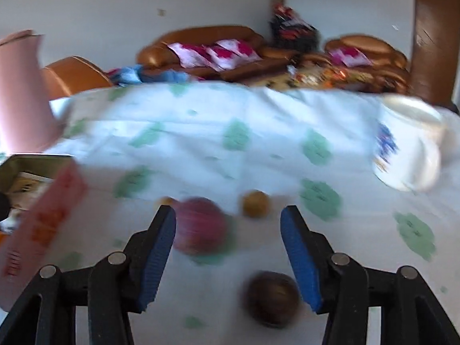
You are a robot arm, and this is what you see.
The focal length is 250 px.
**Question:** First claim: the white printed mug is nearer the camera than the dark round fruit near (272,298). Second claim: the dark round fruit near (272,298) is nearer the camera than the white printed mug. Which is true, the second claim or the first claim?
**Answer:** the second claim

**Question:** Suppose the frame gets spun around a half turn. Would the purple-red fruit near (202,225) then be to the right or left of the dark round fruit near (272,298)?
**Answer:** right

**Question:** Suppose scene points in front of the lens get negative z values. Which object's z is the minimum of the two, the white printed mug or the dark round fruit near (272,298)?
**Answer:** the white printed mug

**Question:** Suppose the purple-red fruit near (202,225) got nudged directly toward the white printed mug. Would it move to the right or left in the image?
**Answer:** right

**Question:** Counting the white printed mug and the dark round fruit near (272,298), how many lie further left in the image than the dark round fruit near (272,298): one or none?
**Answer:** none

**Question:** If this image were a map with north pointing down, which of the small yellow fruit near (256,202) or the white printed mug would lie further north?
**Answer:** the small yellow fruit

